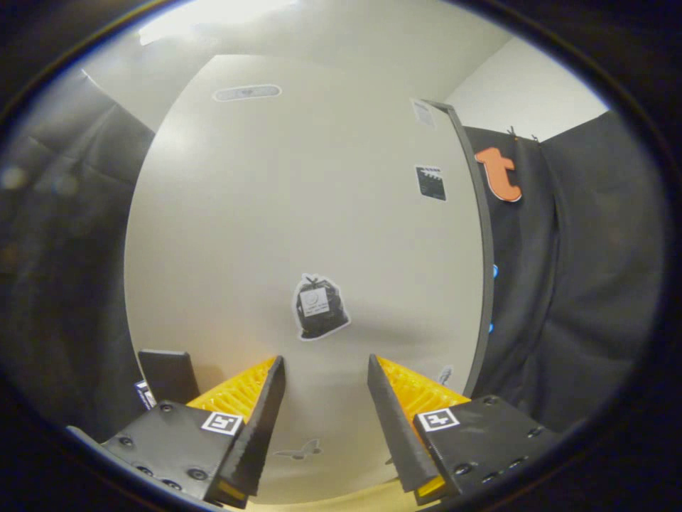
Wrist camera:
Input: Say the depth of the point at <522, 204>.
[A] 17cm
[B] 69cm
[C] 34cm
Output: [B] 69cm
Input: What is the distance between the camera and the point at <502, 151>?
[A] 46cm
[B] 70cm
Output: [B] 70cm
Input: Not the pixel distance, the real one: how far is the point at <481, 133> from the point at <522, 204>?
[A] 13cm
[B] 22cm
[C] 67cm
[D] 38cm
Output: [D] 38cm
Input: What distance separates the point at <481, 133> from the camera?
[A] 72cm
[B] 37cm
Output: [A] 72cm
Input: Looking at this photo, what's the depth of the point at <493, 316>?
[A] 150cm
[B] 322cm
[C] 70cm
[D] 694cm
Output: [C] 70cm
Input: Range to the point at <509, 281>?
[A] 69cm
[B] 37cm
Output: [A] 69cm
